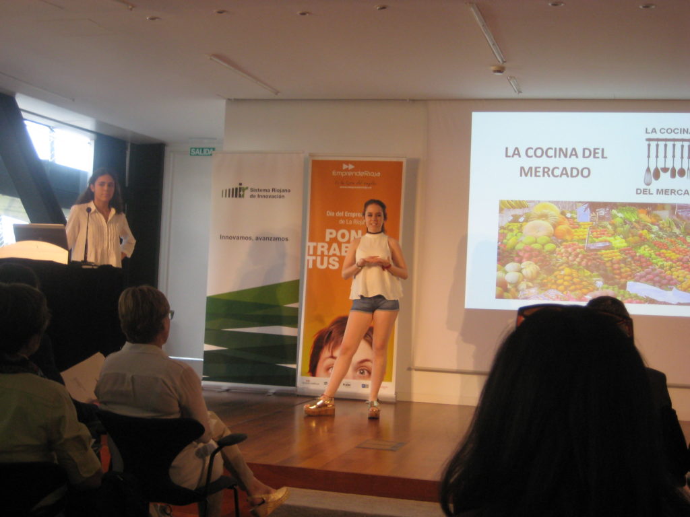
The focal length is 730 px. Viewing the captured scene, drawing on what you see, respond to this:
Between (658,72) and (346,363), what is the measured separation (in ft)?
11.7

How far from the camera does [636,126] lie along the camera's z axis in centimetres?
687

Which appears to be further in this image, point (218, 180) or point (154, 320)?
point (218, 180)

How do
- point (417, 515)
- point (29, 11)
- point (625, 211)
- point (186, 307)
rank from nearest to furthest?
point (417, 515) → point (29, 11) → point (625, 211) → point (186, 307)

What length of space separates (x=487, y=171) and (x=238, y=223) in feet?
8.30

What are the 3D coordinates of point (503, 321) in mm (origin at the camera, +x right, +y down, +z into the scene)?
(1523, 605, 6992)

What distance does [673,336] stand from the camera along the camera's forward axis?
22.0 feet

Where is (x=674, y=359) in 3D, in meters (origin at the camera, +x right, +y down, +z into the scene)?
(3.03, 0.93, 6.69)

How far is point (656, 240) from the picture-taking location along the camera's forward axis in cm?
679

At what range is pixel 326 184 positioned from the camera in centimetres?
719

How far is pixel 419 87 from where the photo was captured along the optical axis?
22.6 feet

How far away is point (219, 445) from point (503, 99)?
5.36m

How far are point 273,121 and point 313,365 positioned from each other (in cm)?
259

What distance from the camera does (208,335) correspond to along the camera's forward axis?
288 inches

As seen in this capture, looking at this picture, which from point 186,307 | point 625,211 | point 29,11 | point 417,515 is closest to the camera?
point 417,515

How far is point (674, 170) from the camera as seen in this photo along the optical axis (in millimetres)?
6770

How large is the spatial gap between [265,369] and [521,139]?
3.36m

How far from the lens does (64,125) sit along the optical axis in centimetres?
919

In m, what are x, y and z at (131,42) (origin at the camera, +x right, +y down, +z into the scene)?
(-1.76, -1.79, 6.01)

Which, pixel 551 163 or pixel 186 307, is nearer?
pixel 551 163

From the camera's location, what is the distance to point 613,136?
22.6 feet

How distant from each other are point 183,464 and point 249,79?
484 centimetres

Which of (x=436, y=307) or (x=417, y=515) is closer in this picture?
(x=417, y=515)
